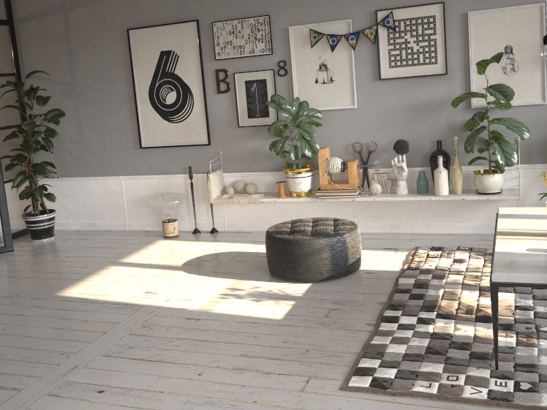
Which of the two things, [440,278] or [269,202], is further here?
[269,202]

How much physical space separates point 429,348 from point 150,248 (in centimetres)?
331

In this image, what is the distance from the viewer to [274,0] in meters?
5.93

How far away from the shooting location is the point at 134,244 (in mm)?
6331

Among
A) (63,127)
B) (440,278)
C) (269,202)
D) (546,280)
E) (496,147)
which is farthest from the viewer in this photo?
(63,127)

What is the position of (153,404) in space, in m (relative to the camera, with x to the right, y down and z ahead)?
(-0.58, 0.97, 3.16)

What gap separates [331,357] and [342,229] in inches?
58.5

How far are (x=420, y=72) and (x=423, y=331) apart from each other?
2686 mm

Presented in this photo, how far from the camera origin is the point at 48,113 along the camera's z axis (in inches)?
260

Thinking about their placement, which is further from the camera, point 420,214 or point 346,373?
point 420,214

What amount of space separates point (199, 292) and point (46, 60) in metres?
3.67

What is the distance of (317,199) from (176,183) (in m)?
1.63

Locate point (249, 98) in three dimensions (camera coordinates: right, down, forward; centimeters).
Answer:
(-24, -103, 620)

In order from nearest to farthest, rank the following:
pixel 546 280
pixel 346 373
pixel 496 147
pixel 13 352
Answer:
pixel 546 280, pixel 346 373, pixel 13 352, pixel 496 147

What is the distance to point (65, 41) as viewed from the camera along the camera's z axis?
679 centimetres

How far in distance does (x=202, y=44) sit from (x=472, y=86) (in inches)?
100

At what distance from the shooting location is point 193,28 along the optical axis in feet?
20.5

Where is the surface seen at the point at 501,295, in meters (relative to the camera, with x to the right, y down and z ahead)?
(1.43, 0.57, 4.19)

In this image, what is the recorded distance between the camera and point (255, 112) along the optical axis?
621 cm

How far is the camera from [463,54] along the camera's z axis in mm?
5494

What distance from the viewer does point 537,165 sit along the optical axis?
5.47 metres

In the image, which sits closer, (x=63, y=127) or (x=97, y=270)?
(x=97, y=270)

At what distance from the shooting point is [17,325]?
14.3 feet
